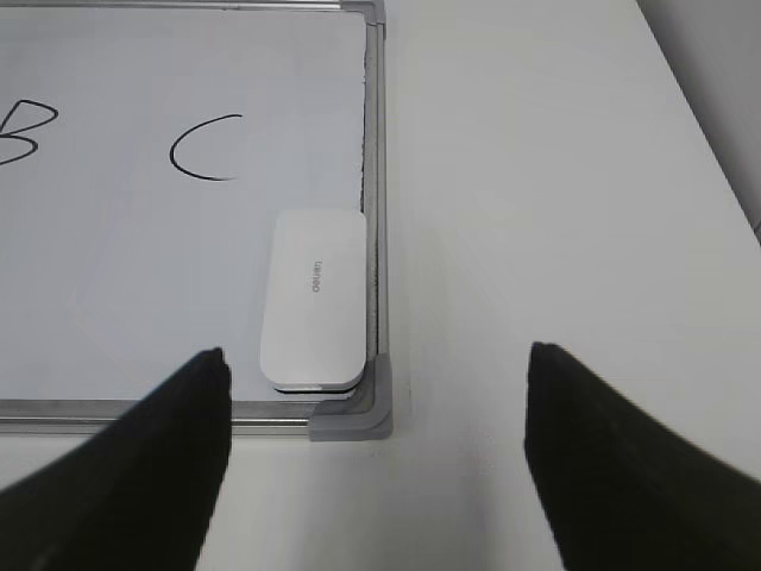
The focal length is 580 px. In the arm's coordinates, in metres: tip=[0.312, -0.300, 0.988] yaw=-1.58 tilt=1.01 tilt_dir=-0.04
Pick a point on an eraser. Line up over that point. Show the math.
Eraser: pixel (314, 300)
Where the gripper would land: (353, 544)
Offset right in the image: about -0.025 m
Offset up in the image: about 0.133 m
Image right, in the arm's axes = (cos(yaw), sin(yaw)) = (cos(-1.58), sin(-1.58)) = (-0.009, -1.000)
Image up, in the arm's axes = (-sin(yaw), cos(yaw)) = (1.000, -0.009)
Move = offset right * image right + offset up * image up = -0.025 * (-0.009, -1.000) + 0.133 * (1.000, -0.009) = (0.133, 0.024) m
Goal = tip + move = (0.312, -0.300) + (0.133, 0.024) = (0.445, -0.276) m
Distance to move = sqrt(0.133^2 + 0.024^2) = 0.135 m
Already lined up (within 0.02 m)? 0.135 >= 0.02, so no
